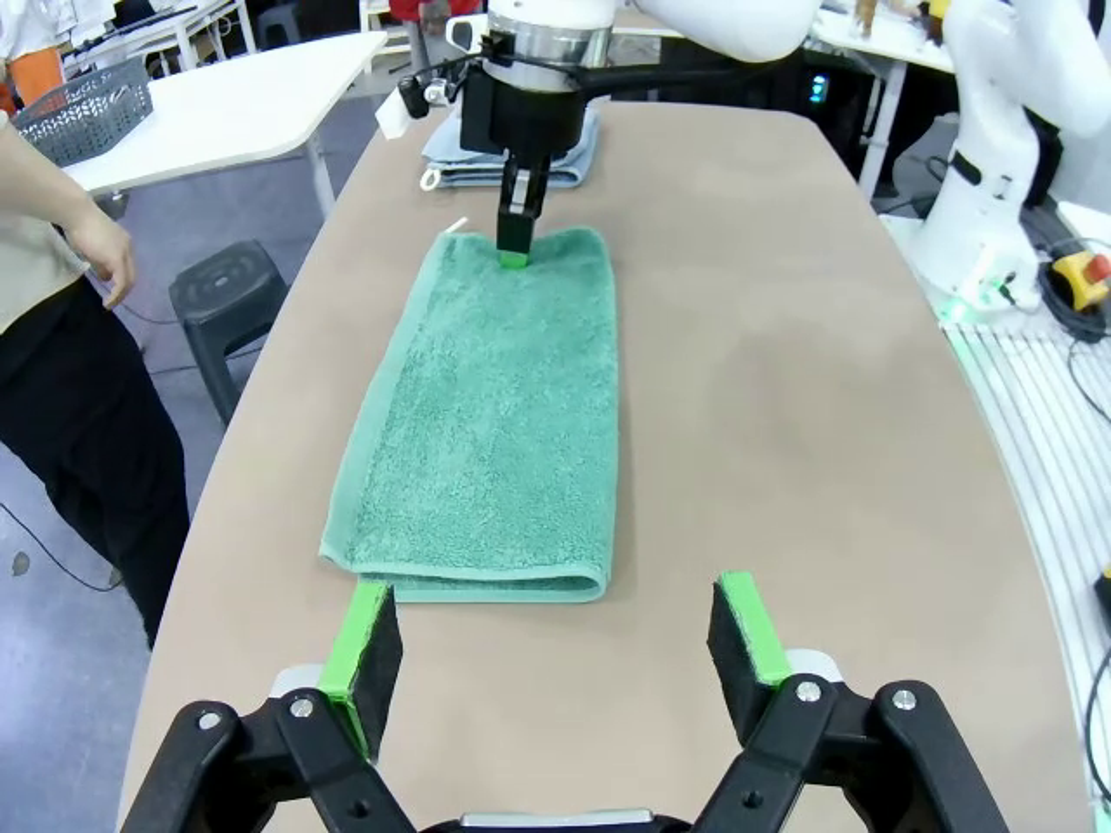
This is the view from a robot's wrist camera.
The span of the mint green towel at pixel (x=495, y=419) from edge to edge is 18.2 centimeters.
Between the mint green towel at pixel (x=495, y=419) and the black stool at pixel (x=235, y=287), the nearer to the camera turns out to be the mint green towel.
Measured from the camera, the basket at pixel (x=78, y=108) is 88.0 centimeters away.
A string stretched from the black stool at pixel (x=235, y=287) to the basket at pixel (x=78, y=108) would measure 57.3 centimeters.
